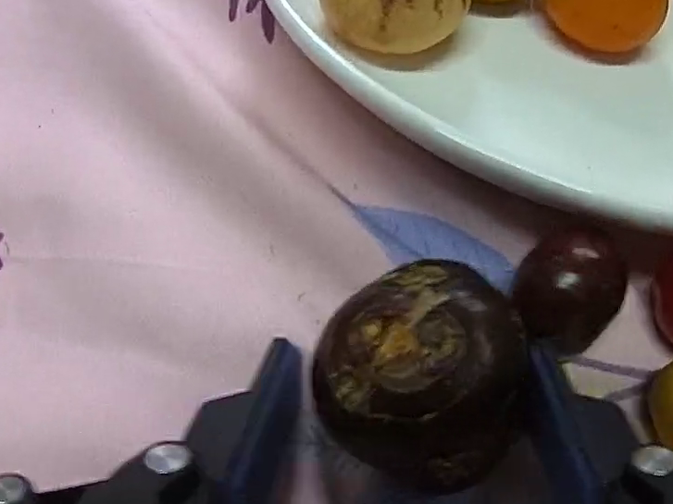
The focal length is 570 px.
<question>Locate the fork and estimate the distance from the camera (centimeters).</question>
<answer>No fork in view.</answer>
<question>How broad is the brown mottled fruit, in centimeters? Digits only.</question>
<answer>4.5</answer>
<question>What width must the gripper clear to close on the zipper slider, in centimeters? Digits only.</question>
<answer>Not in frame.</answer>
